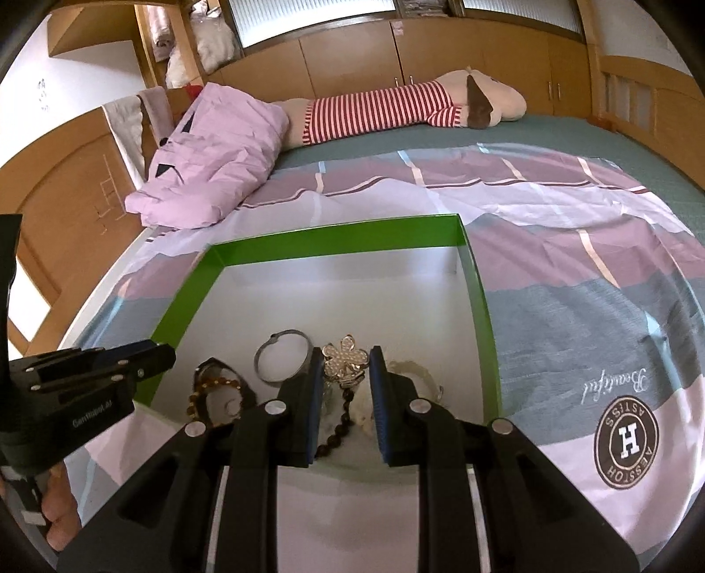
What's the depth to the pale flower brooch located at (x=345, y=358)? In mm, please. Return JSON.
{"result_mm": 115}
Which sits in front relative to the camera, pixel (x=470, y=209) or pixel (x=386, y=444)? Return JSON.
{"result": "pixel (x=386, y=444)"}
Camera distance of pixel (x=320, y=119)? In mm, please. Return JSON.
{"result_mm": 794}
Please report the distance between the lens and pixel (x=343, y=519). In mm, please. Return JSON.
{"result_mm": 131}
